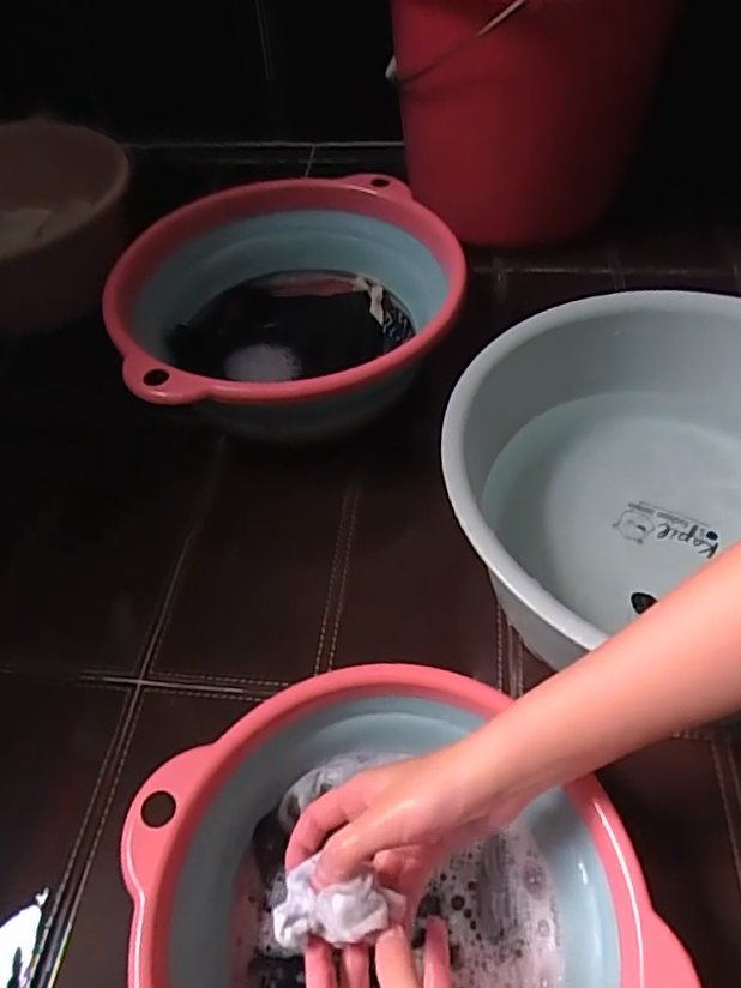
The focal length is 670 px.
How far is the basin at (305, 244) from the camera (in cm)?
71.3
